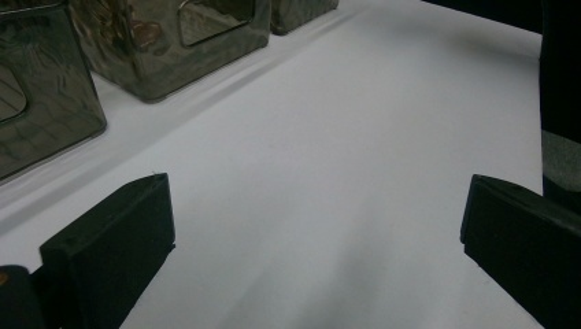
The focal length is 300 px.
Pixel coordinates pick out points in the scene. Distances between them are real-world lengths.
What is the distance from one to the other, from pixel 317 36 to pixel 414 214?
0.795ft

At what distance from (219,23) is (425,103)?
19.0 cm

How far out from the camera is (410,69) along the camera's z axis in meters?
0.311

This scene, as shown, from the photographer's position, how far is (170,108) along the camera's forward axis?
0.704ft

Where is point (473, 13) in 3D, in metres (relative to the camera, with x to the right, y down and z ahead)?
(0.303, -0.251, 0.488)

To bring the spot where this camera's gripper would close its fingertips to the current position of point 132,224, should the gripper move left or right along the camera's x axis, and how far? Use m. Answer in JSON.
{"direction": "left", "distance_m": 0.047}

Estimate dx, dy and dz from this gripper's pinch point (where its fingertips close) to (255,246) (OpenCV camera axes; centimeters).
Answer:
(-2.7, 3.3, 3.6)

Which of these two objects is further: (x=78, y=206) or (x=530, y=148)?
(x=530, y=148)

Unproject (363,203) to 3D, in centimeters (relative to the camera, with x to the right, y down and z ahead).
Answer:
(4.4, 2.3, 17.8)

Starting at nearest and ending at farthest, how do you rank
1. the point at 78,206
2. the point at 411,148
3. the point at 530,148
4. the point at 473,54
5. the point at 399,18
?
the point at 78,206 → the point at 411,148 → the point at 530,148 → the point at 473,54 → the point at 399,18

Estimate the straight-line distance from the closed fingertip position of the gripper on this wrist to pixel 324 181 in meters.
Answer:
0.073

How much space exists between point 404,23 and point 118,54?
1.177 feet

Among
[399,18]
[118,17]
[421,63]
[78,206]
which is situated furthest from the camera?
[399,18]

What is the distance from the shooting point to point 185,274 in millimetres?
135

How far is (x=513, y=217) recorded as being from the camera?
6.8 cm

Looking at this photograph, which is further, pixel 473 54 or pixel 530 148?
pixel 473 54

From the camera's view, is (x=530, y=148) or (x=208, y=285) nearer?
(x=208, y=285)

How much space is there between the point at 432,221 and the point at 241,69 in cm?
19.7

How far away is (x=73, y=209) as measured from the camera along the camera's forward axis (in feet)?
0.492

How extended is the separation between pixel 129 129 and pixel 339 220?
14.6cm

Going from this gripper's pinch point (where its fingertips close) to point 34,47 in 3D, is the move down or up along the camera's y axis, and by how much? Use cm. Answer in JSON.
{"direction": "up", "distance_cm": 6.2}

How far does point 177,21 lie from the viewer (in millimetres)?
196

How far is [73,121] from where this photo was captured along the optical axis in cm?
16.9

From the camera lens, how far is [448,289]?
0.146 m

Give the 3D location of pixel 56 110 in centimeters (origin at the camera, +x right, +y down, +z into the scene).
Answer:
(-12.5, -2.9, 15.8)

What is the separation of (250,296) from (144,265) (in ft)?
0.227

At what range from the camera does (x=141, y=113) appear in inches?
8.17
